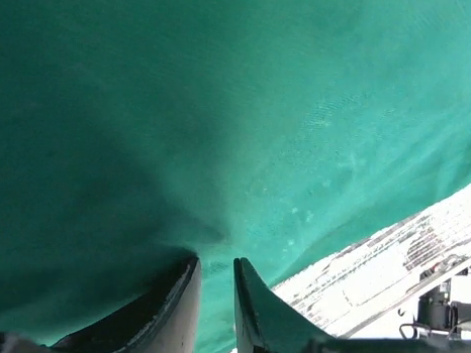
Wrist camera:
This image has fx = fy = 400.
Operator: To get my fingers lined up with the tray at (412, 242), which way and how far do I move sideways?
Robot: I'd say 15.0 centimeters to the right.
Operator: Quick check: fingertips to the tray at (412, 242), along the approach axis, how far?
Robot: Approximately 10.6 centimeters.
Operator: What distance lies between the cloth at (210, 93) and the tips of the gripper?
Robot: I estimate 7.6 centimeters.
